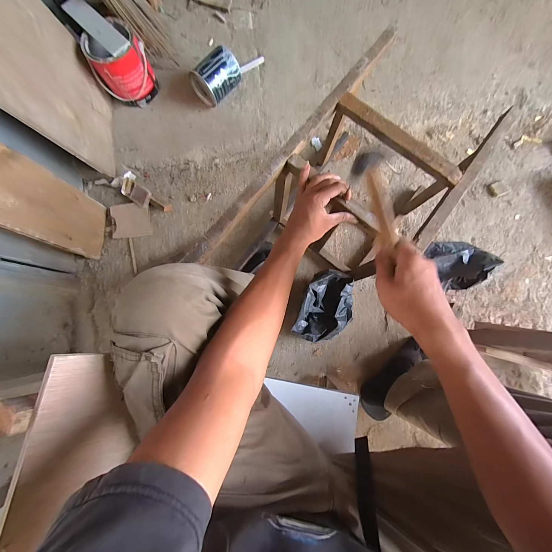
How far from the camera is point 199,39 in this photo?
896 mm

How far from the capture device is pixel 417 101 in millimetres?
818

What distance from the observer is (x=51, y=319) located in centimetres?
70.2

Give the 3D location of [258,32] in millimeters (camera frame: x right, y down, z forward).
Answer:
(-62, -849, 881)

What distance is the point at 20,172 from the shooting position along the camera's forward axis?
57.1 centimetres

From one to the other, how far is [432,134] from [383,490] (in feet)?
3.18

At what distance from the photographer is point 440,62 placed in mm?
836

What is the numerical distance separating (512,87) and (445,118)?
0.24 meters

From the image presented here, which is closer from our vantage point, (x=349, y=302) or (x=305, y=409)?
(x=305, y=409)

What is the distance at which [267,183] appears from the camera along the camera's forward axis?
1.481ft

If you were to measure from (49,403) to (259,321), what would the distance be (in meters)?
0.22

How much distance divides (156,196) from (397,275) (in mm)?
793

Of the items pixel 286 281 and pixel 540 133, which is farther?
pixel 540 133

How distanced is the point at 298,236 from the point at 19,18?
33.71 inches

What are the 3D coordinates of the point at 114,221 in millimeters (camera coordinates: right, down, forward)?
(-518, -176, 809)

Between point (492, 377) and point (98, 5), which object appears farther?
point (98, 5)

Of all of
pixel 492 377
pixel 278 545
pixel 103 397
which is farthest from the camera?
pixel 103 397

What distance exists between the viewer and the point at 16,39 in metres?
0.58

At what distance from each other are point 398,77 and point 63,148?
102.0 centimetres

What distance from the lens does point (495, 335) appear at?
0.63 m

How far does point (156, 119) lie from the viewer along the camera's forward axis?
33.59 inches

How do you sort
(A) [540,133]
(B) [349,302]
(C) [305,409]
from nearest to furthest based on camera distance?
1. (C) [305,409]
2. (B) [349,302]
3. (A) [540,133]

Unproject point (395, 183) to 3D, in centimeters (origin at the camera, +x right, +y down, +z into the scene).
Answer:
(38.7, -30.0, 81.8)
